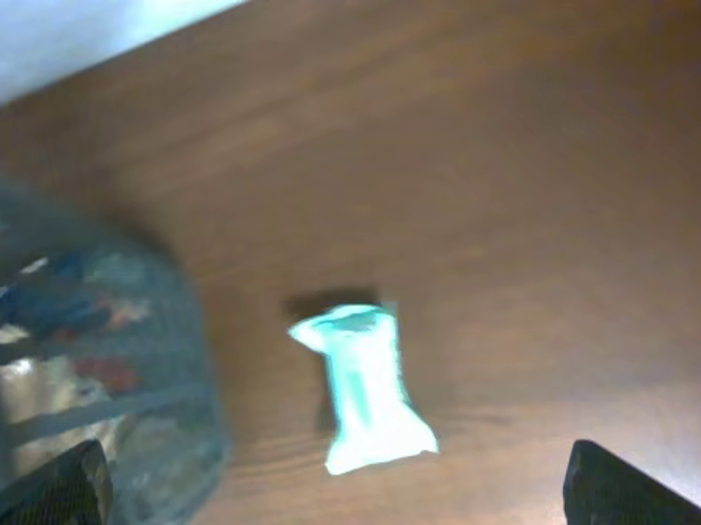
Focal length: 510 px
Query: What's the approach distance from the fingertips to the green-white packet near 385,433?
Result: Estimated 22.9 centimeters.
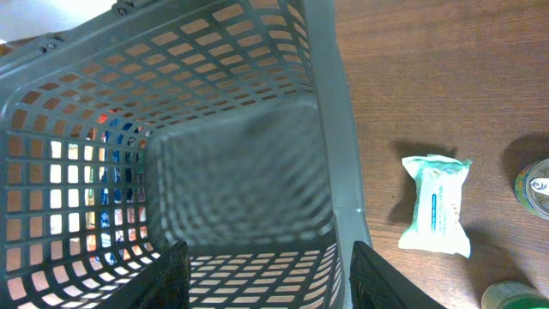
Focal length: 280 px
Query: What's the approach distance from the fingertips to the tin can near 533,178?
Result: Estimated 20.7 centimeters.
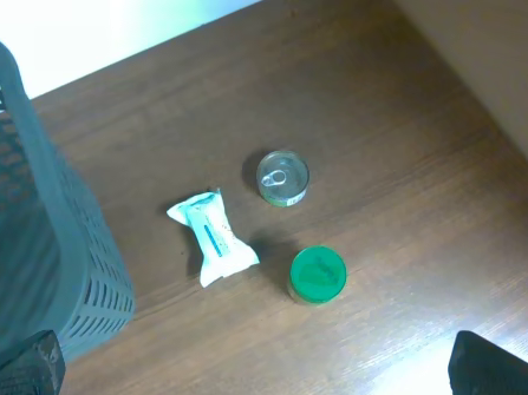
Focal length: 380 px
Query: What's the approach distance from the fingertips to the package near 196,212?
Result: Estimated 40.3 centimeters.
